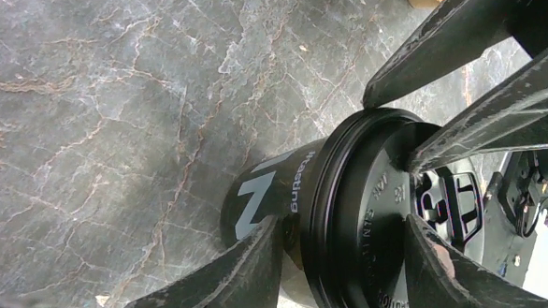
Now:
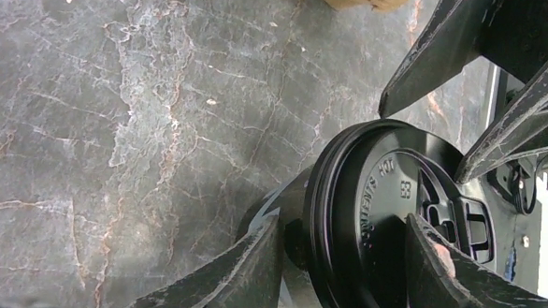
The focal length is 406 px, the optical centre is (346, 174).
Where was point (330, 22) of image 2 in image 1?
[406, 15]
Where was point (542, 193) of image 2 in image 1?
[540, 226]
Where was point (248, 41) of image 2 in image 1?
[341, 9]
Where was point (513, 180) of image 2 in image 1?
[520, 203]
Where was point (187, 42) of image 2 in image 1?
out of view
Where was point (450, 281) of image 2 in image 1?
on the gripper
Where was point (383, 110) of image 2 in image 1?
moved
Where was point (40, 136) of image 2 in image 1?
[176, 29]
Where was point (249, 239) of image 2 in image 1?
on the gripper
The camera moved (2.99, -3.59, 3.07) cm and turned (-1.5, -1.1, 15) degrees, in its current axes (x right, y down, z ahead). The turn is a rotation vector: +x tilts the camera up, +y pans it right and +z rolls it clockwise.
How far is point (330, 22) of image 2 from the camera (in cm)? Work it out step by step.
Match in image 1: (406, 15)
Lens distortion: small
Without the rotation = (406, 15) rotated by (1.5, 1.1, -15) degrees = (369, -9)
Parallax in x = 369 − 330 = 39 px
Pixels from centre = 369 − 346 = 23 px
Depth = (focal length × move right − pixels from centre × move ahead) ÷ parallax = (406 × 2.99 − 23 × 3.07) ÷ 39 = (1213.94 − 70.61) ÷ 39 = 1143.33 ÷ 39 = 29.3 cm
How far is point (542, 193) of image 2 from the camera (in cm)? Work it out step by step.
Match in image 1: (540, 226)
Lens distortion: small
Without the rotation = (540, 226) rotated by (1.5, 1.1, -15) degrees = (555, 162)
Parallax in y = 162 − 193 = -31 px
Pixels from centre = 162 − 174 = -12 px
Depth = (focal length × move down − pixels from centre × move ahead) ÷ parallax = (406 × (-3.59) − (-12) × 3.07) ÷ (-31) = (-1457.54 − (-36.84)) ÷ (-31) = -1420.7 ÷ (-31) = 45.8 cm
